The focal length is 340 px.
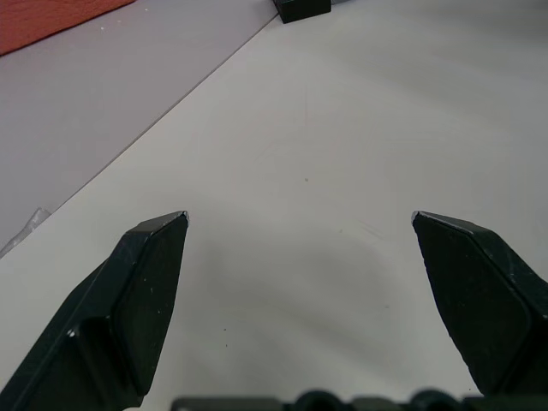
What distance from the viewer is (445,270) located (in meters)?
0.086

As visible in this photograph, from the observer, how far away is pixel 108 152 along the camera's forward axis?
9.58 inches

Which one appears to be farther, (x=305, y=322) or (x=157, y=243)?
(x=305, y=322)

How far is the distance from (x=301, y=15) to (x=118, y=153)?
0.644 ft

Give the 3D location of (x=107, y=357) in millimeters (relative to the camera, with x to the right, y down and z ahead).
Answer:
(-31, 28, 62)

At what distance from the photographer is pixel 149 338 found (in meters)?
0.071

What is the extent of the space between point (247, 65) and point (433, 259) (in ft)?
0.765

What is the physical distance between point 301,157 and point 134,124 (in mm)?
136

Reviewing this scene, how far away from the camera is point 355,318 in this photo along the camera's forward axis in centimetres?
13.0

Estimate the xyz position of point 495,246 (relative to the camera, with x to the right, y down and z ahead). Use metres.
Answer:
(0.047, 0.008, 0.072)

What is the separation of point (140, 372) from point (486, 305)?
7.2 centimetres

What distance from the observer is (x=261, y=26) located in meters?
0.304

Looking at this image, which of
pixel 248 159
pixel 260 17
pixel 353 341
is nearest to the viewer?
pixel 353 341

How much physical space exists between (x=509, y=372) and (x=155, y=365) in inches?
2.87

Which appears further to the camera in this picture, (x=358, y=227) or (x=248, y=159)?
(x=248, y=159)

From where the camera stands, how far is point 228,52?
290mm

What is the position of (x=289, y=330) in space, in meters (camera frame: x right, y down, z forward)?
(0.006, 0.050, 0.137)

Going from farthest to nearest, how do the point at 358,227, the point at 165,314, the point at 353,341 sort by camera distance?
1. the point at 358,227
2. the point at 353,341
3. the point at 165,314

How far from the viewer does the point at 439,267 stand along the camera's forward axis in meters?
0.089

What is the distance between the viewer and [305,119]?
0.738 feet

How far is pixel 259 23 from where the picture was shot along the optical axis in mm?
307

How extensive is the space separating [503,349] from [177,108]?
24.9 cm
